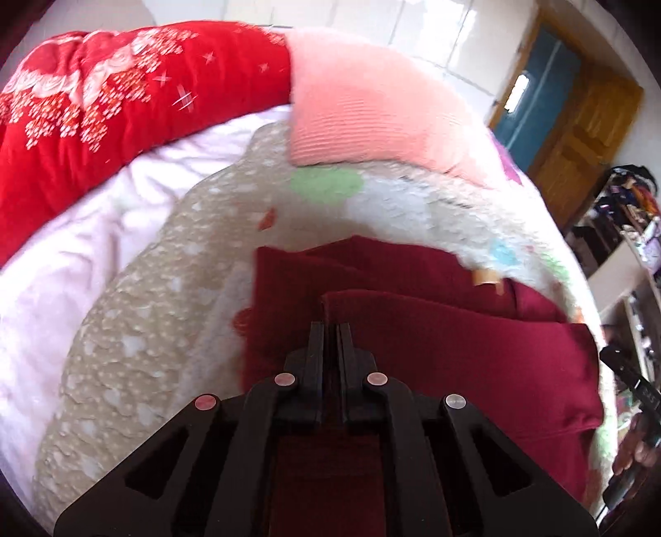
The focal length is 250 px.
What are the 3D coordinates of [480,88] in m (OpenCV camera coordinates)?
(1.100, -1.307, 1.225)

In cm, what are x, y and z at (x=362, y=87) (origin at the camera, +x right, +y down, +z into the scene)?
(4.6, -23.5, 26.4)

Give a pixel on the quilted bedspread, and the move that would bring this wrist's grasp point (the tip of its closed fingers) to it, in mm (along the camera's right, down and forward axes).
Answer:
[144,351], offset (-119, 18, -1)

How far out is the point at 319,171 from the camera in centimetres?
29.1

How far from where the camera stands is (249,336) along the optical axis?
0.467ft

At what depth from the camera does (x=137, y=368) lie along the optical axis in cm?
12.1

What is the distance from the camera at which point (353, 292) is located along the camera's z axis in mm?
150

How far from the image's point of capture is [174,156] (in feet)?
0.91

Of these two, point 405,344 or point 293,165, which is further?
point 293,165

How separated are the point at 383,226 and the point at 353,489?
233 mm

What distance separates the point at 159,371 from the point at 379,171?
0.33m

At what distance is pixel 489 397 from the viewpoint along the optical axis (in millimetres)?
137

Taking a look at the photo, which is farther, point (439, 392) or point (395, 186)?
point (395, 186)

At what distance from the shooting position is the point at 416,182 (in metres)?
0.33

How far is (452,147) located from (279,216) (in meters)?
0.29

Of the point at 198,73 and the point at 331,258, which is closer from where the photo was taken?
the point at 331,258

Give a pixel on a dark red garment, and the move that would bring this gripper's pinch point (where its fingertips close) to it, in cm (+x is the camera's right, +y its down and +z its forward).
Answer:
(454, 351), offset (8.4, 1.9, 1.6)

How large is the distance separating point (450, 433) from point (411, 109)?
353mm

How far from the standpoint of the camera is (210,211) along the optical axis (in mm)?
222
